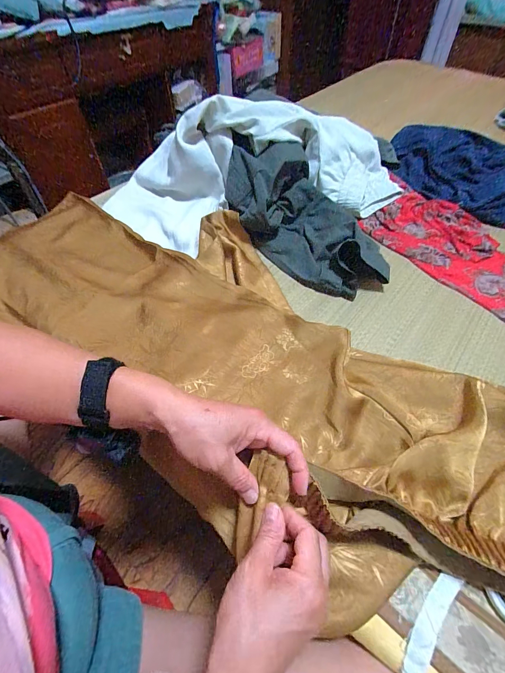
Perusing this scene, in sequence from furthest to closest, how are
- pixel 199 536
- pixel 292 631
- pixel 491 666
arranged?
1. pixel 199 536
2. pixel 491 666
3. pixel 292 631

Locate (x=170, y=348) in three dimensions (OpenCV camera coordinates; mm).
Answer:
(-114, 17, 428)

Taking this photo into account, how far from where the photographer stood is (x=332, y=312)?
1.577 ft

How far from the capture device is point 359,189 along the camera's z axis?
63.5cm

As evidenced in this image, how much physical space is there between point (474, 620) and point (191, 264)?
0.523 meters

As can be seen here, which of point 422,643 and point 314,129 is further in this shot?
point 314,129

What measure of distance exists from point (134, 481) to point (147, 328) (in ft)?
1.787

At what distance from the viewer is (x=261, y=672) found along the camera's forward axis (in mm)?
197

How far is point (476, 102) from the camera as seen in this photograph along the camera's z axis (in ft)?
4.232

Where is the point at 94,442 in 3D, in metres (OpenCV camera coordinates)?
(-0.417, 0.278, 0.814)

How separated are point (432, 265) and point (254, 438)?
458 mm

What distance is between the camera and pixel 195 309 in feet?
1.516

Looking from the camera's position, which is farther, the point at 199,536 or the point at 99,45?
the point at 99,45

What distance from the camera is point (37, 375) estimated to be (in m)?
0.282

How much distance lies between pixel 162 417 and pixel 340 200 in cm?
54.5

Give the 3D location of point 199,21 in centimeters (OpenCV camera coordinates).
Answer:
(-23.6, -139.5, 136.9)

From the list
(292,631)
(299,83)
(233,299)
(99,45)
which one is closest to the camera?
(292,631)

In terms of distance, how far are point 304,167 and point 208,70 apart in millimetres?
1701

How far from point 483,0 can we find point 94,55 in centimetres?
219.9

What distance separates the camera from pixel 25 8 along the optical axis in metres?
0.961

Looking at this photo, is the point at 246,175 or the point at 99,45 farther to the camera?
the point at 99,45

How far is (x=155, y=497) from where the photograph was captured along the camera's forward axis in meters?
0.785

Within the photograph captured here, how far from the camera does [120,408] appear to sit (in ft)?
0.934
